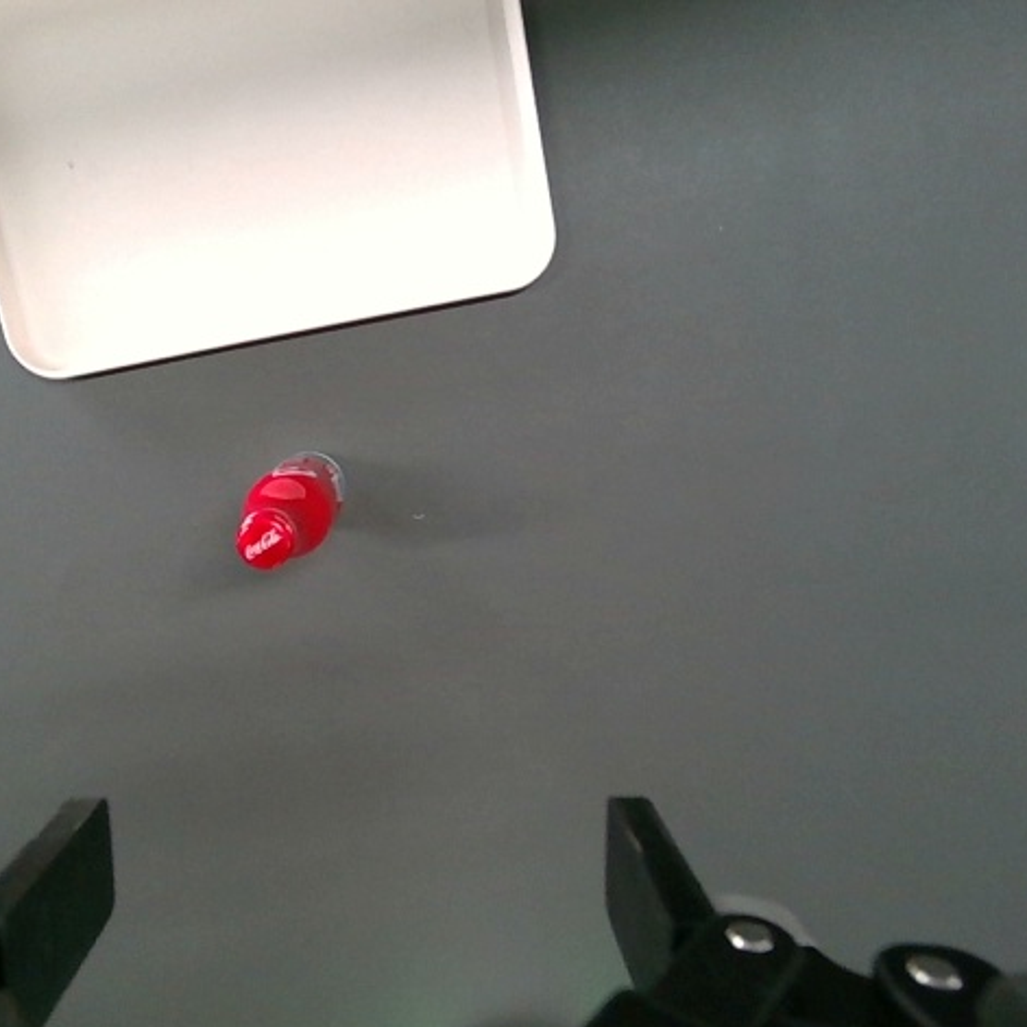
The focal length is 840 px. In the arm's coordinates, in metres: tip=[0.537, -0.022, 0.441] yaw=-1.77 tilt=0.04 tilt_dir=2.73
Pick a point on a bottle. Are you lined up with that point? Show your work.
Bottle: at (293, 506)
Going straight down, the gripper lands at: (397, 490)
Gap right in the picture ≈ -0.054 m
Gap up in the picture ≈ 0.010 m
Picture right, in the arm's axes = (cos(yaw), sin(yaw)) = (cos(-1.77), sin(-1.77)) = (-0.198, -0.980)
Picture up, in the arm's axes = (-sin(yaw), cos(yaw)) = (0.980, -0.198)
Move = gap right × picture right + gap up × picture up = -0.054 × (-0.198, -0.980) + 0.010 × (0.980, -0.198) = (0.020, 0.051) m
Goal = tip + move = (0.537, -0.022) + (0.020, 0.051) = (0.557, 0.029) m
Length of the move = √(0.020² + 0.051²) = 0.055 m
Lined up (within 0.02 m)? 0.055 ≥ 0.02, so no
